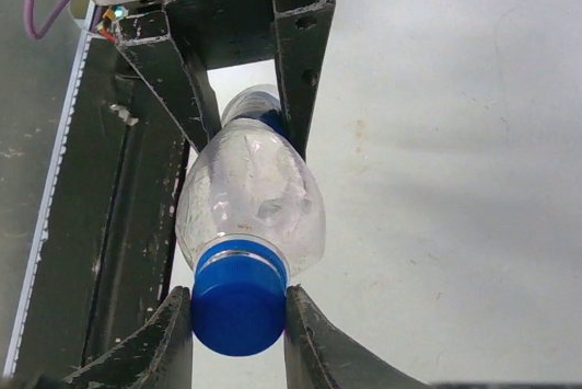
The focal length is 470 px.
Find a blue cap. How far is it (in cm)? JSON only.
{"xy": [240, 283], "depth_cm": 13.2}
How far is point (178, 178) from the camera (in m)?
0.457
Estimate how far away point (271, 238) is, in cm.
17.1
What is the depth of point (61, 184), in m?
0.454
